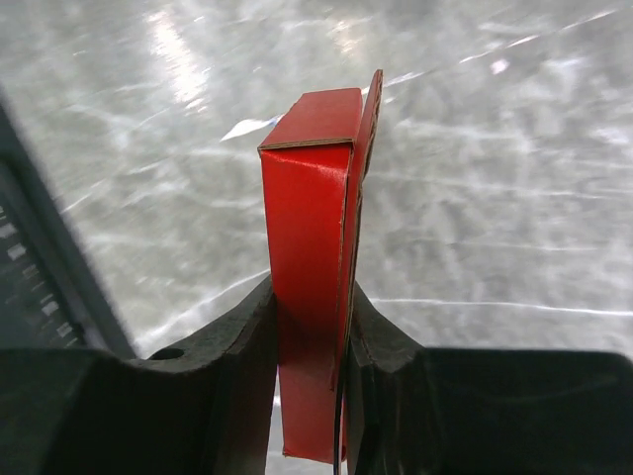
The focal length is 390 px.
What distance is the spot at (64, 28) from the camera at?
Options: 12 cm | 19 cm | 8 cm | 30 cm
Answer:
19 cm
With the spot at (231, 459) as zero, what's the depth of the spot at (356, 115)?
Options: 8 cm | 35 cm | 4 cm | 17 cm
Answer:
4 cm
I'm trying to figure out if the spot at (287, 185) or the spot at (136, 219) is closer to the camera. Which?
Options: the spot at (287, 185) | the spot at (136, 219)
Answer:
the spot at (287, 185)
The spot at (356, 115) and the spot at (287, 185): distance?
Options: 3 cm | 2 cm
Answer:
3 cm
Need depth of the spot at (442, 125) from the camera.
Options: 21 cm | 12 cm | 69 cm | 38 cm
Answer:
21 cm
